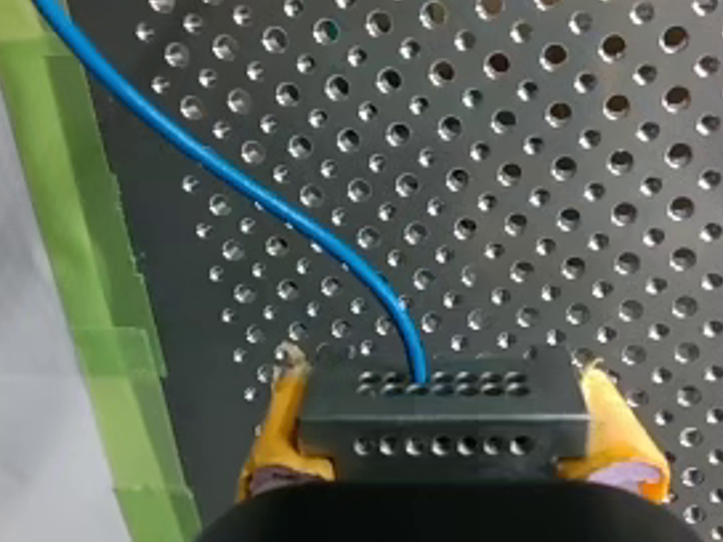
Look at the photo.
camera proximity pixel [158, 360] vs pixel [519, 211] - pixel [519, 211]
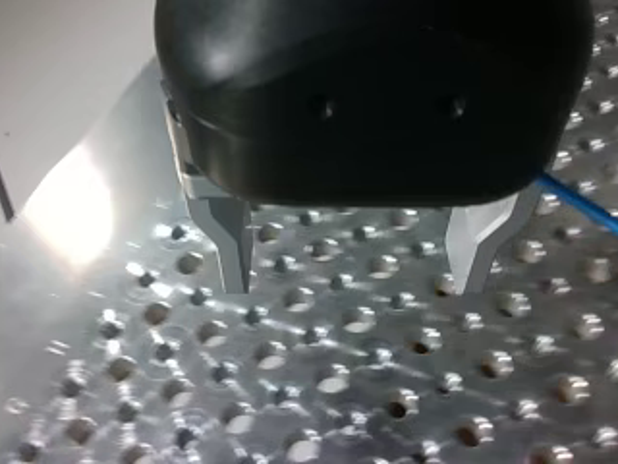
camera proximity pixel [551, 335] vs pixel [350, 242] - pixel [551, 335]
